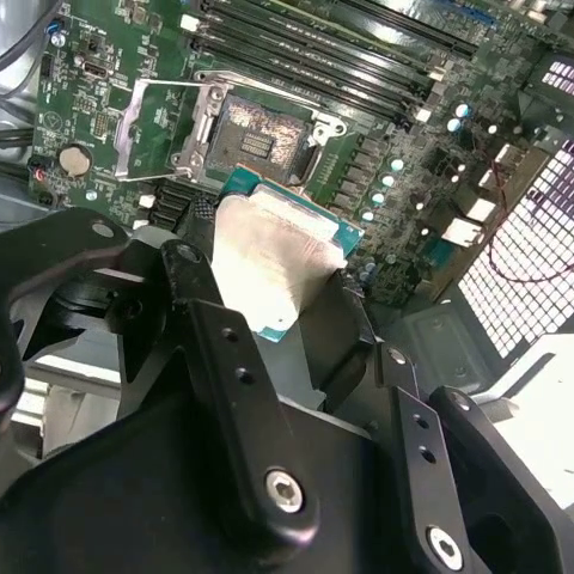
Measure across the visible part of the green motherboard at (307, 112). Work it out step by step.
Actual size ≈ 29.7 cm
Edges: (59, 39), (512, 174)
Apparent size = sqrt((512 - 59)^2 + (174 - 39)^2) = 473 px
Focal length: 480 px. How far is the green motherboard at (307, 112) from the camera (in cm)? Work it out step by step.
Depth = focal length * actual size / apparent size = 480 * 29.7 / 473 = 30.1 cm
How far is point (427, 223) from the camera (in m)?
0.342
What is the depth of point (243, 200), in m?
0.143
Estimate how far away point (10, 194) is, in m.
0.337
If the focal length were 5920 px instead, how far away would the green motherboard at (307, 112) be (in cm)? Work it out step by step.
Depth = focal length * actual size / apparent size = 5920 * 29.7 / 473 = 371.7 cm
